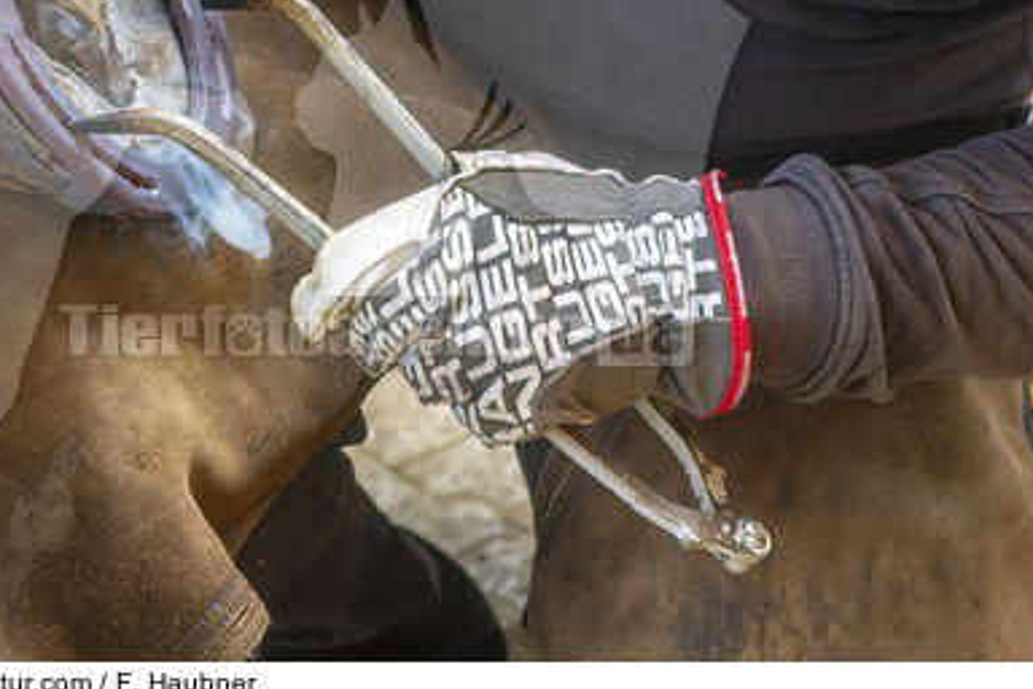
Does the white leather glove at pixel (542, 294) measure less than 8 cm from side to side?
No
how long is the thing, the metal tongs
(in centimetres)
About 35.3 cm
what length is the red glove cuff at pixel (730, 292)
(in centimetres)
About 10.1 cm
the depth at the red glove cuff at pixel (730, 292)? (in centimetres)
About 94.4 cm
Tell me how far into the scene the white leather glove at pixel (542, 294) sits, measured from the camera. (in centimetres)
About 95.5 cm
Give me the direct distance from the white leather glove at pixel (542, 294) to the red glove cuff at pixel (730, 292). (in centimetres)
About 8.1 cm
